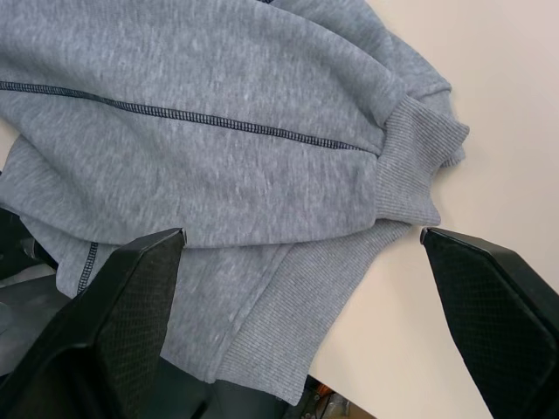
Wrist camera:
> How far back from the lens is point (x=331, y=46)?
~170 mm
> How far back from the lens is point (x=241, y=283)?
~178 mm
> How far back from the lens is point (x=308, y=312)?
~174 mm
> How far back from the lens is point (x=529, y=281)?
~65 mm
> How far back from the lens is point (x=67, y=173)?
~190 mm
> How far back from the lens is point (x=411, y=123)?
~165 mm
